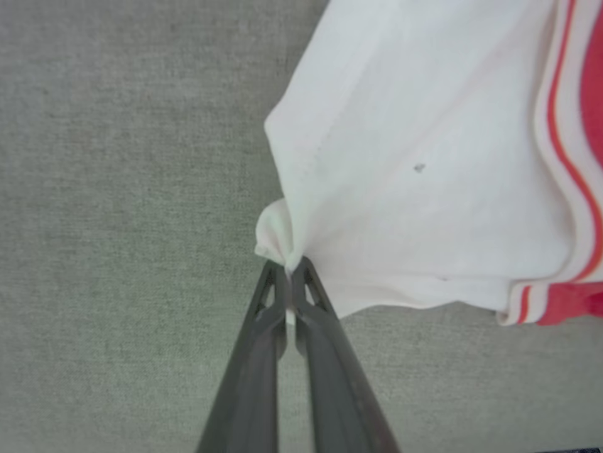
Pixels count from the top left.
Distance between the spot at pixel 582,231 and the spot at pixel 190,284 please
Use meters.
0.154 meters
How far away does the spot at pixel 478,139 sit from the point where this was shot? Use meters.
0.113 meters
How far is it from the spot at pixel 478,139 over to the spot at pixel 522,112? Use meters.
0.018 meters
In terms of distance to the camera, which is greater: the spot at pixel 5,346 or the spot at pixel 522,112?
the spot at pixel 5,346
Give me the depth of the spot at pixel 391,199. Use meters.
0.116 meters
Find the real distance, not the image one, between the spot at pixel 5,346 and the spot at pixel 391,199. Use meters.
0.184 meters
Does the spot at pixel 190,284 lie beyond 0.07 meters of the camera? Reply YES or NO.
YES
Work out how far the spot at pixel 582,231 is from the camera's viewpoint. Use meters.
0.117 meters
